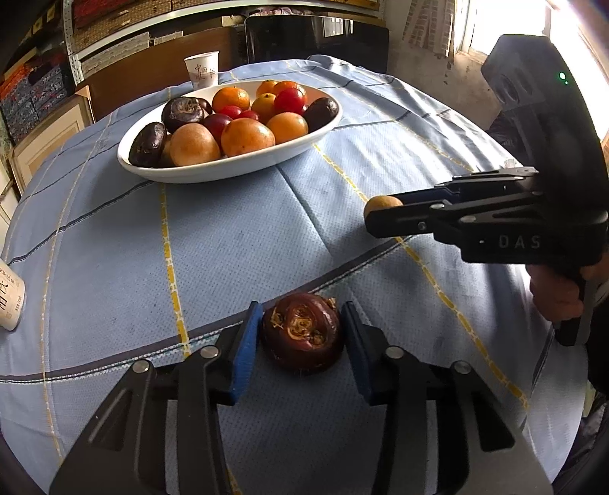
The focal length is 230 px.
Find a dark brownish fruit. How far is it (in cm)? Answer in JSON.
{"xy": [301, 334], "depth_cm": 10.0}
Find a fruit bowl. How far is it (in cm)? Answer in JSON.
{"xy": [257, 160], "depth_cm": 15.9}
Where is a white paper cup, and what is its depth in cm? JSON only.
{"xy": [201, 66], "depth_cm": 32.1}
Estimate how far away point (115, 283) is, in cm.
13.3
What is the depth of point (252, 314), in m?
0.107
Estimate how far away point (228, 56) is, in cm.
86.9
